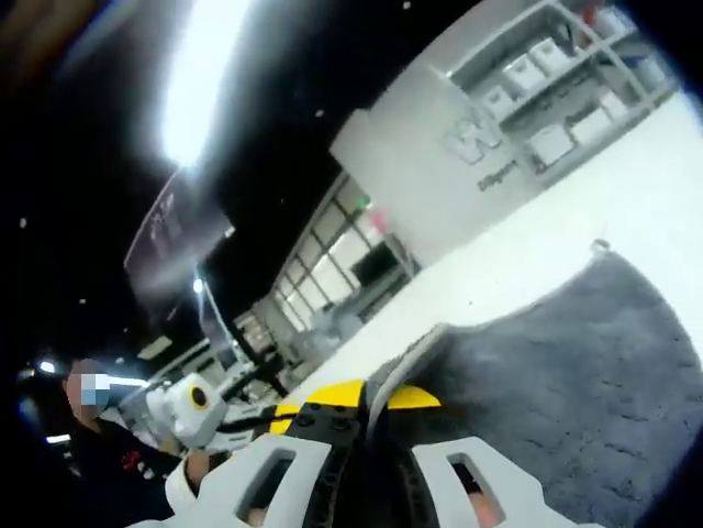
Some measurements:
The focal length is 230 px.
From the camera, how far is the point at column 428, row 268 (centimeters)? approx. 104.8 centimeters
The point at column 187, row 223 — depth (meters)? approx. 0.528 meters
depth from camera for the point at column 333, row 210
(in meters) approx. 4.264 meters
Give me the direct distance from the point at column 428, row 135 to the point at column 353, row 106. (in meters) approx. 1.036 meters
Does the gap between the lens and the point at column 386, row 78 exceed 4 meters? no
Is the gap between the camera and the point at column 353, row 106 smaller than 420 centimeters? yes
